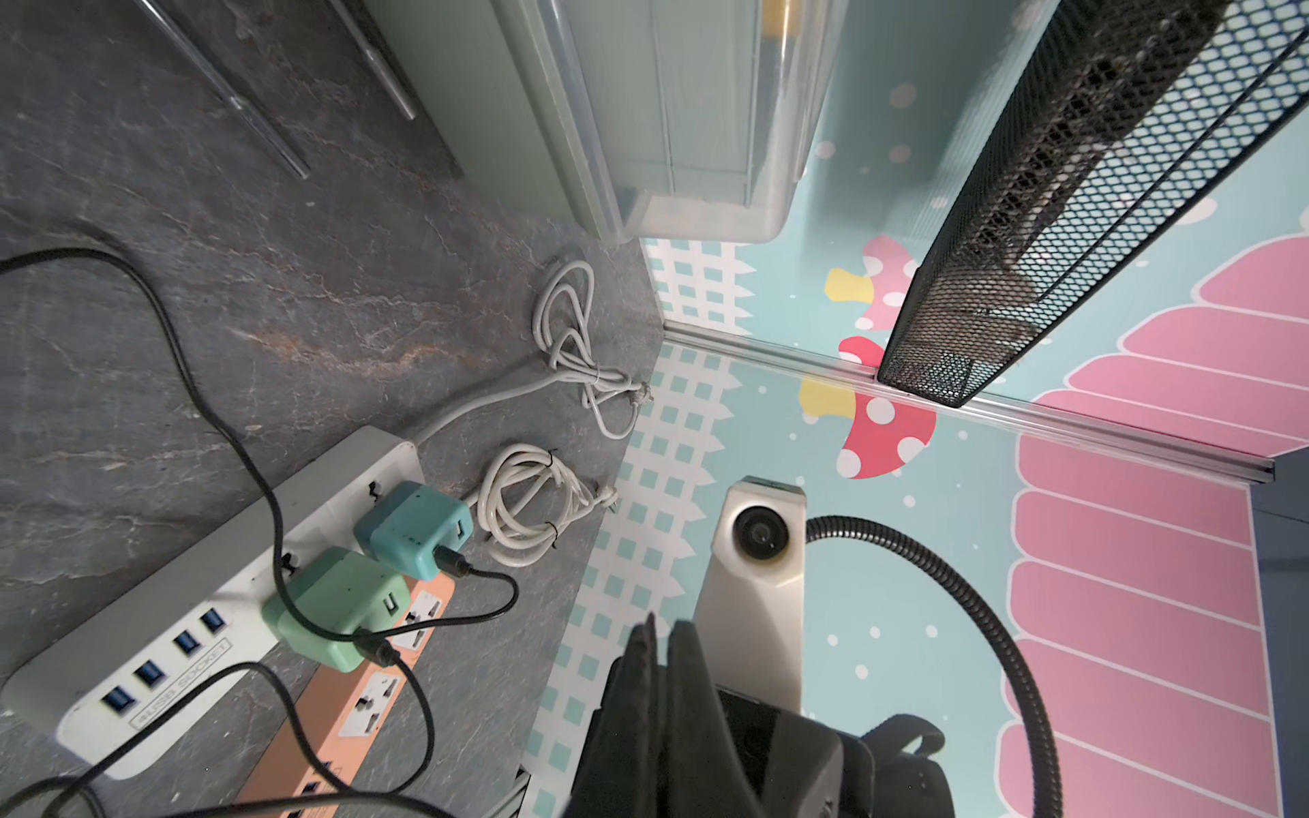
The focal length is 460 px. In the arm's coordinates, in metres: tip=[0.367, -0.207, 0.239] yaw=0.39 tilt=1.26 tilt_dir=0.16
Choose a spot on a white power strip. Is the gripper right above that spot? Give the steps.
White power strip: pixel (184, 626)
Going straight down, the gripper lands at: (12, 423)
Gap right in the image: about -0.015 m, ignoring height (the point only appears right of the landing spot because of the viewpoint)
Gap up in the image: about -0.081 m
Image right, in the arm's axes = (cos(yaw), sin(yaw)) = (cos(0.39), sin(0.39)) = (0.925, 0.380)
Image up, in the arm's axes = (-sin(yaw), cos(yaw)) = (-0.380, 0.925)
Move = gap right * image right + gap up * image up = -0.015 * (0.925, 0.380) + (-0.081) * (-0.380, 0.925) = (0.017, -0.081) m
Target = tip + move = (0.367, -0.207) + (0.017, -0.081) = (0.384, -0.288) m
Length of the move = sqrt(0.017^2 + (-0.081)^2) = 0.083 m
Lined up (within 0.02 m)? 0.083 >= 0.02, so no
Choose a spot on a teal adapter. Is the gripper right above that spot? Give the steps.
Teal adapter: pixel (420, 521)
Going straight down, the gripper lands at: (12, 423)
Gap right in the image: about 0.066 m
Gap up in the image: about -0.109 m
Image right, in the arm's axes = (cos(yaw), sin(yaw)) = (cos(0.39), sin(0.39)) = (0.925, 0.380)
Image up, in the arm's axes = (-sin(yaw), cos(yaw)) = (-0.380, 0.925)
Move = gap right * image right + gap up * image up = 0.066 * (0.925, 0.380) + (-0.109) * (-0.380, 0.925) = (0.102, -0.076) m
Target = tip + move = (0.367, -0.207) + (0.102, -0.076) = (0.469, -0.283) m
Length of the move = sqrt(0.102^2 + (-0.076)^2) = 0.127 m
Lined up (within 0.02 m)? 0.127 >= 0.02, so no
